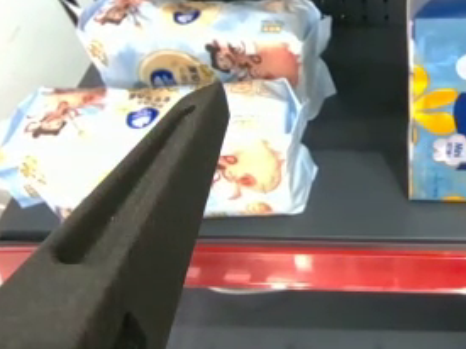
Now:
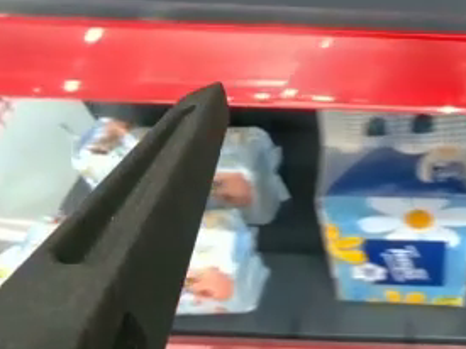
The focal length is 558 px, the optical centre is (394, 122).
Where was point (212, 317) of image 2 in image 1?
[253, 219]
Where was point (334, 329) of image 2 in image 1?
[404, 232]
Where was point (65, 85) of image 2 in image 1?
out of view
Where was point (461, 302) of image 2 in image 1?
out of view
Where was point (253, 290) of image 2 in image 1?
[301, 187]
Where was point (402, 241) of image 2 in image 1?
out of view
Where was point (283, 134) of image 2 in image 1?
hidden
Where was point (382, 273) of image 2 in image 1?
out of view
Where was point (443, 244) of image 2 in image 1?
out of view
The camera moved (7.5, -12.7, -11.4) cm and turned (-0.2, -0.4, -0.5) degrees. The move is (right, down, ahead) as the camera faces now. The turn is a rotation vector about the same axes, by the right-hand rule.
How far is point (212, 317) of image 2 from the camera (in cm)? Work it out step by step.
Same point in image 1: (253, 219)
Lens distortion: small
Without the rotation = (253, 219) rotated by (0.2, 0.4, 0.5) degrees = (256, 216)
Disparity in y = 216 - 317 = -101 px
Pixels from centre = 216 - 122 = 94 px
Depth = (focal length × move down - pixels from centre × move ahead) / disparity = (558 × (-12.7) - 94 × (-11.4)) / (-101) = (-7086.6 - (-1071.6)) / (-101) = -6015 / (-101) = 59.6 cm
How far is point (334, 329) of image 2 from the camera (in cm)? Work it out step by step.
Same point in image 1: (404, 232)
Lens distortion: small
Without the rotation = (404, 232) rotated by (0.2, 0.4, 0.5) degrees = (407, 230)
Disparity in y = 230 - 329 = -99 px
Pixels from centre = 230 - 122 = 108 px
Depth = (focal length × move down - pixels from centre × move ahead) / disparity = (558 × (-12.7) - 108 × (-11.4)) / (-99) = (-7086.6 - (-1231.2)) / (-99) = -5855.4 / (-99) = 59.1 cm
